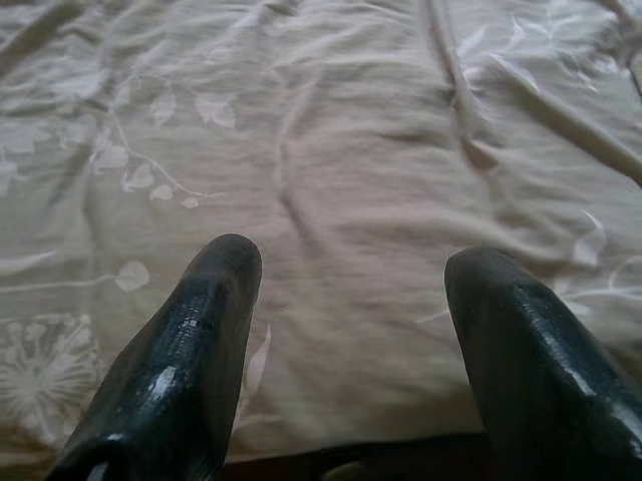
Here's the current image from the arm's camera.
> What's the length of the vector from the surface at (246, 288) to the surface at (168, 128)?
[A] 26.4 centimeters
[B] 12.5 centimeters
[A] 26.4 centimeters
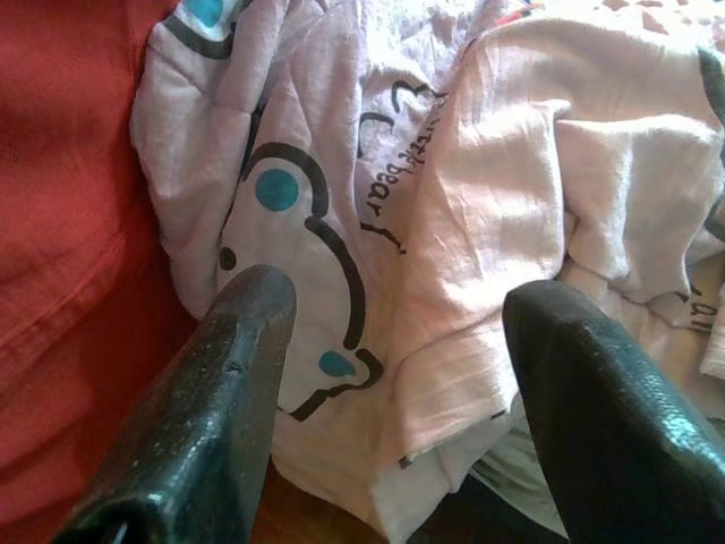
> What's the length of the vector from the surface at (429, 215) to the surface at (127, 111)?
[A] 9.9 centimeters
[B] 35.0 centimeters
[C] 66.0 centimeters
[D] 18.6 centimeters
[D] 18.6 centimeters
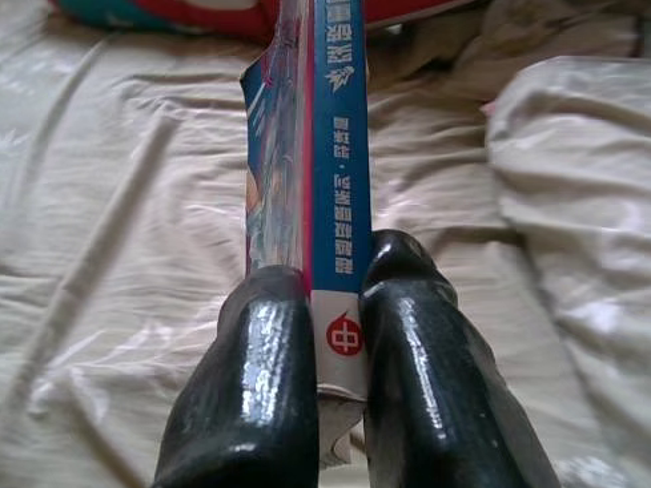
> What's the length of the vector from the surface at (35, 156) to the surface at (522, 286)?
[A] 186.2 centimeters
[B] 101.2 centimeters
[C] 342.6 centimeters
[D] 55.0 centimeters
[D] 55.0 centimeters
